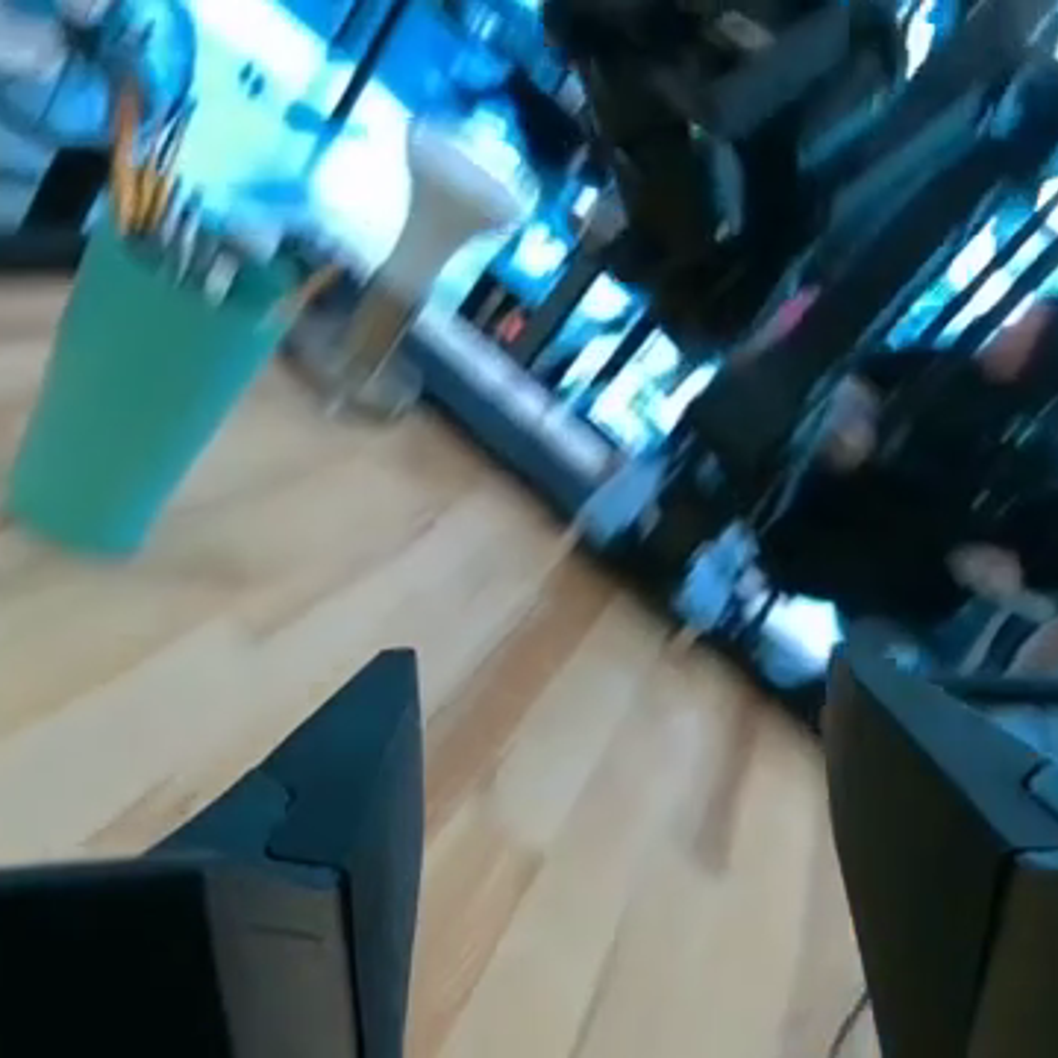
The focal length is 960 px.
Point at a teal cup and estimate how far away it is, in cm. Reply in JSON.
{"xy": [163, 348], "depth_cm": 34.1}
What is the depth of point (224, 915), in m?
0.040
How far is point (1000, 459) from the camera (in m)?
1.854
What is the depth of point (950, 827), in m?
0.073
